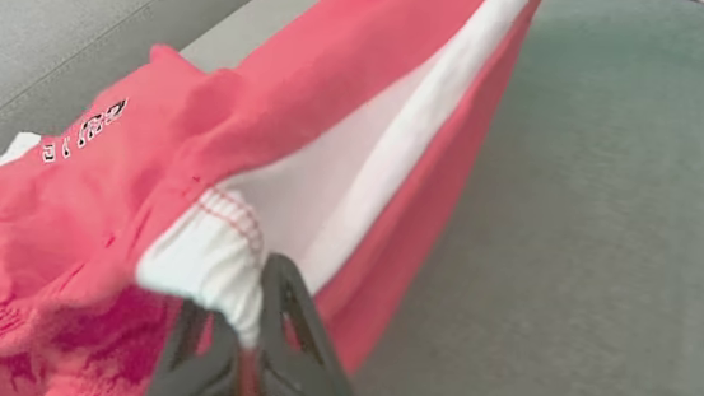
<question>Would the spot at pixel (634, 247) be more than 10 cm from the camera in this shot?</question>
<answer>yes</answer>
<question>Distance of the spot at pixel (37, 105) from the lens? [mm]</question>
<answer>484 mm</answer>
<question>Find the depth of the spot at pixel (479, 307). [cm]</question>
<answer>22.5 cm</answer>
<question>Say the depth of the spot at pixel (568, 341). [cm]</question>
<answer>21.5 cm</answer>
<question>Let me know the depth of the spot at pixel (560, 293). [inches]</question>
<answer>9.0 in</answer>
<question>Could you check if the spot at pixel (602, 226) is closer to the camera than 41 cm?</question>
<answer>yes</answer>
